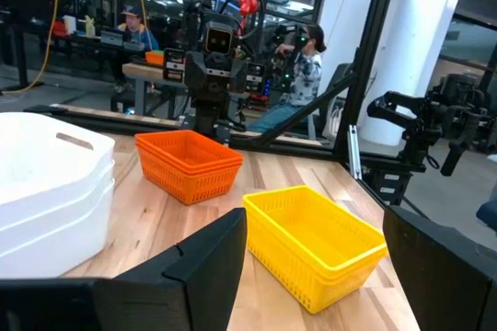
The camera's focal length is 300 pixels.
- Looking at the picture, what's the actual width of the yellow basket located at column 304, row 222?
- 15.8cm
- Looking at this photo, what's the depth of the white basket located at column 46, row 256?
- 27.0cm
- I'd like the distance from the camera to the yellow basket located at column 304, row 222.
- 42.7cm
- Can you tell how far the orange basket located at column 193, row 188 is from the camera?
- 44.6cm
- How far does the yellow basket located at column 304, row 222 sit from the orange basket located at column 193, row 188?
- 17.1cm
